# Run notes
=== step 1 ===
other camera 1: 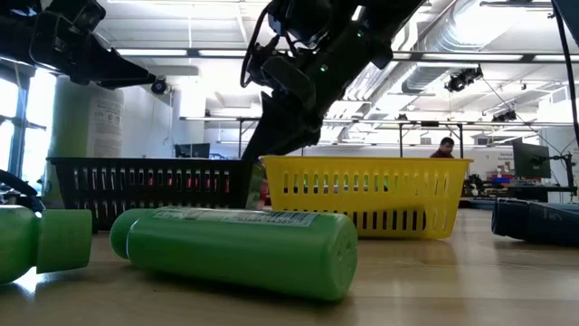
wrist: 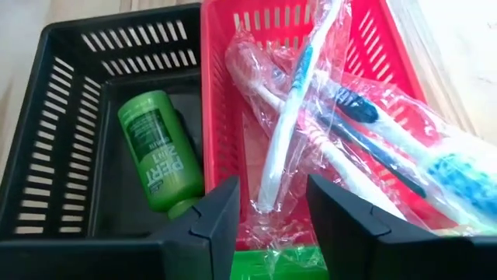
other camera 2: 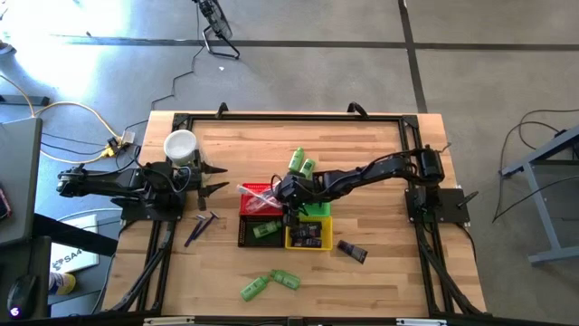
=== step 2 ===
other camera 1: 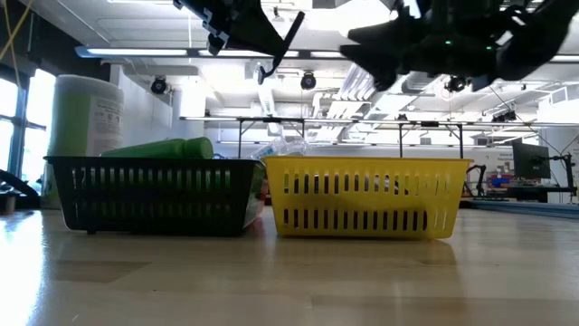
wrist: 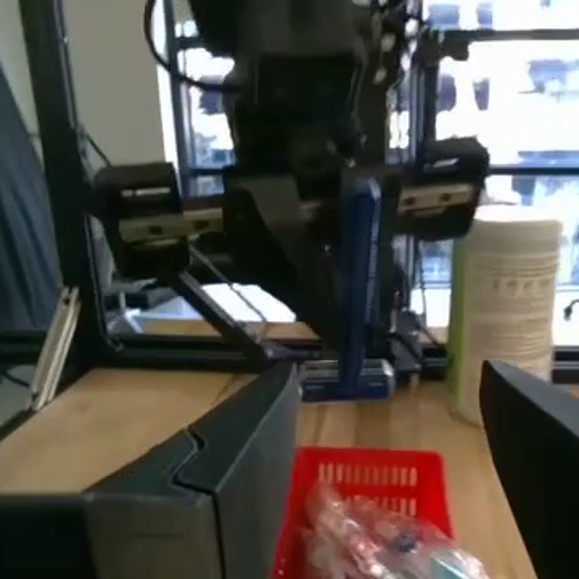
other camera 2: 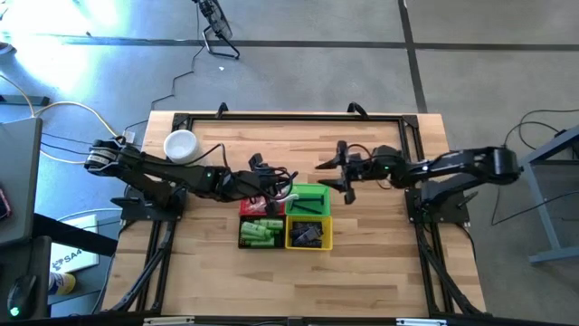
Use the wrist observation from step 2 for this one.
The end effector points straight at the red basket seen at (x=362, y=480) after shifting 0.000 m to the left and 0.218 m down.
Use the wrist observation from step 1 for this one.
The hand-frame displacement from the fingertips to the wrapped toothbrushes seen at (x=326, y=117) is 0.027 m to the right, 0.021 m up and 0.031 m forward.
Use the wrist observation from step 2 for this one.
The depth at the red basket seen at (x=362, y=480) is 0.394 m.
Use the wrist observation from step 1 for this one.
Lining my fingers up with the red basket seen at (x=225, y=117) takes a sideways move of 0.028 m to the left.
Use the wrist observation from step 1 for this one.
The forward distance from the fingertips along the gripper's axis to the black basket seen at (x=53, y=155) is 0.046 m.
